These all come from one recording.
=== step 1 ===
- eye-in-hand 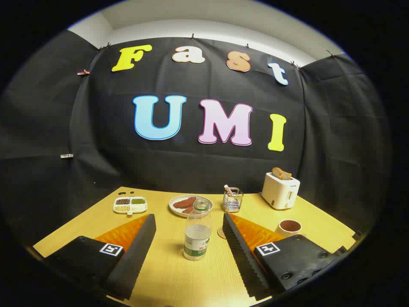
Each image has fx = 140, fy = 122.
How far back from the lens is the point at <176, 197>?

63.0 centimeters.

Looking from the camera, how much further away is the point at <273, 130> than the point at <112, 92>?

25.4 centimeters.

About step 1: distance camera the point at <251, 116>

88.9 centimeters.

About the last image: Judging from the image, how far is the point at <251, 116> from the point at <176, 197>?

74.5 centimeters.

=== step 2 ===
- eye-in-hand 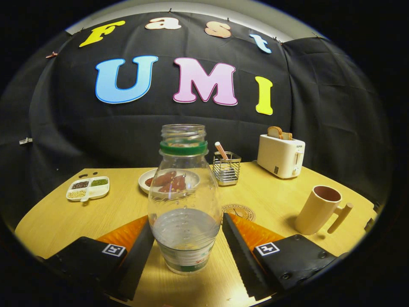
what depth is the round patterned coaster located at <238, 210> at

29.6 centimeters.

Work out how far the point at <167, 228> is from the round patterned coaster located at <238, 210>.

25.2 centimeters.

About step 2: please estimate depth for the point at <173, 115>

61.4 centimeters.

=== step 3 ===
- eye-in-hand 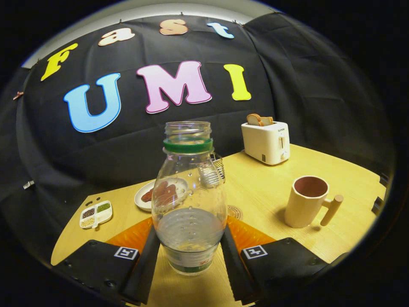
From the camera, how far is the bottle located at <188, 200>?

8.9 centimeters.

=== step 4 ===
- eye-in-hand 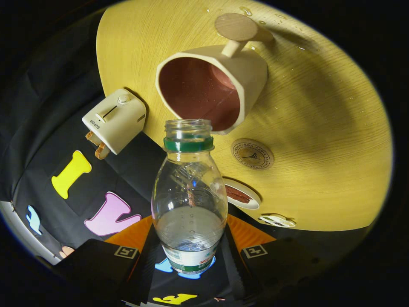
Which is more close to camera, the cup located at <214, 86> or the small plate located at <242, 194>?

The cup.

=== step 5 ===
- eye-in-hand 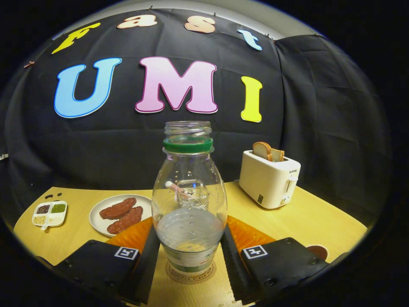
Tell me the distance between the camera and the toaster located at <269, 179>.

36.4 centimeters.

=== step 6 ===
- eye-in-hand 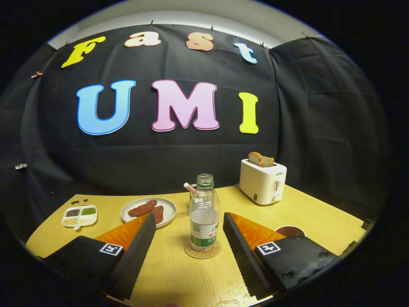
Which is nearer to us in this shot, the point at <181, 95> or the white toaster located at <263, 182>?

The white toaster located at <263, 182>.

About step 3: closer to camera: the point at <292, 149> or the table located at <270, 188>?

The table located at <270, 188>.

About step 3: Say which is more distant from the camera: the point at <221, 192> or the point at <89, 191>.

The point at <89, 191>.

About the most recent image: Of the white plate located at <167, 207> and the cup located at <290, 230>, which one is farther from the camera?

The white plate.

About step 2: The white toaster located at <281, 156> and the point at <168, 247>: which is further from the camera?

The white toaster located at <281, 156>.

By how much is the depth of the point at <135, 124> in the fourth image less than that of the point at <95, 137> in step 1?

29.6 centimeters.

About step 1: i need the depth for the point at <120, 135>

71.4 centimeters.

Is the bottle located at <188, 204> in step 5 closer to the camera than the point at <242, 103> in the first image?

Yes.

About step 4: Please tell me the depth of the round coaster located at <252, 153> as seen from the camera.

27.5 centimeters.

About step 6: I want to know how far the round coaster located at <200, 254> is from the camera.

24.2 centimeters.

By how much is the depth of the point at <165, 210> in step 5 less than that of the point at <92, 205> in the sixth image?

31.1 centimeters.

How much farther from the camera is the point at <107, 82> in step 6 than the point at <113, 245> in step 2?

43.2 centimeters.

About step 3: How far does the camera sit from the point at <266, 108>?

92.9 centimeters.

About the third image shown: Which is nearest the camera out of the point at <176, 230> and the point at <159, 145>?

The point at <176, 230>.

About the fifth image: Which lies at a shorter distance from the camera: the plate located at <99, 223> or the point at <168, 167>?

The point at <168, 167>.

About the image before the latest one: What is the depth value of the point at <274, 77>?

78.3 centimeters.

